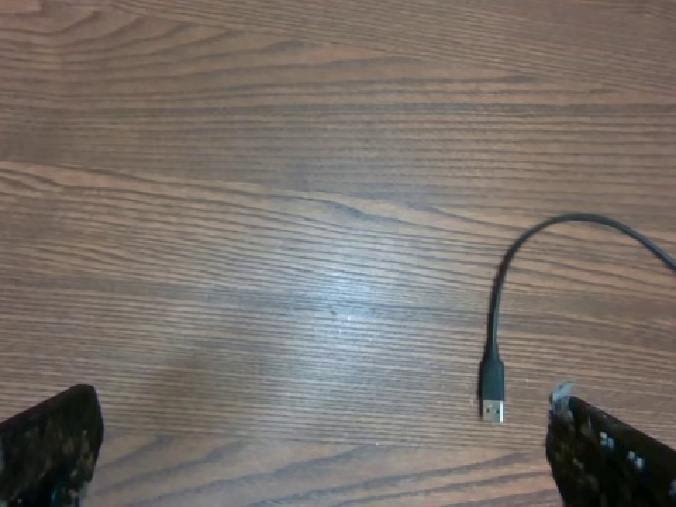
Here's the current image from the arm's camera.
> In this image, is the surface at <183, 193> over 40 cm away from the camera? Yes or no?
No
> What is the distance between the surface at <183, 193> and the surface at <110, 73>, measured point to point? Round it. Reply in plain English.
It comes to 10 cm.
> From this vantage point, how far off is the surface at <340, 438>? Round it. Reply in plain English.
I'd say 28 cm.
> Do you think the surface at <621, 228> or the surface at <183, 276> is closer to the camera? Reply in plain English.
The surface at <183, 276> is closer.
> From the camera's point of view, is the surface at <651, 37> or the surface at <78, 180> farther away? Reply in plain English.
The farther one is the surface at <651, 37>.
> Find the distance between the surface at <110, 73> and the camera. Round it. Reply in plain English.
It's 32 cm away.
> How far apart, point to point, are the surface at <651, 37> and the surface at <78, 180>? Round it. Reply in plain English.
It comes to 47 cm.
